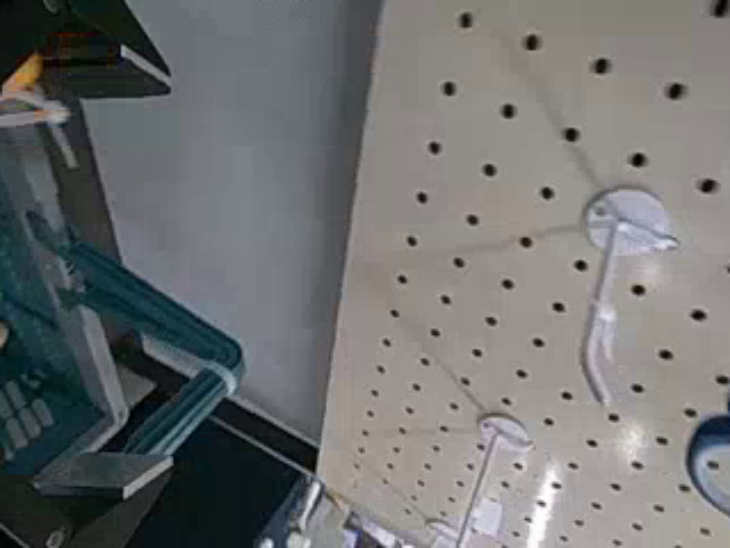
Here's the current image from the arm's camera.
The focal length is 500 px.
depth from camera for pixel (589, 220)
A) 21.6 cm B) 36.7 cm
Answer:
A) 21.6 cm
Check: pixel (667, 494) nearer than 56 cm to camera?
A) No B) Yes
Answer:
B) Yes
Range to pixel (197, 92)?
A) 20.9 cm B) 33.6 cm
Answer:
B) 33.6 cm
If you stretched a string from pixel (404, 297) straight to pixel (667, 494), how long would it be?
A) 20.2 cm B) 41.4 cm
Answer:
A) 20.2 cm
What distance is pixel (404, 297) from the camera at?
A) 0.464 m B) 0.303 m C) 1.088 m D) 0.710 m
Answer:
B) 0.303 m
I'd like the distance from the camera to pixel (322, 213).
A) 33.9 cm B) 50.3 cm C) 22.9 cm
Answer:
A) 33.9 cm
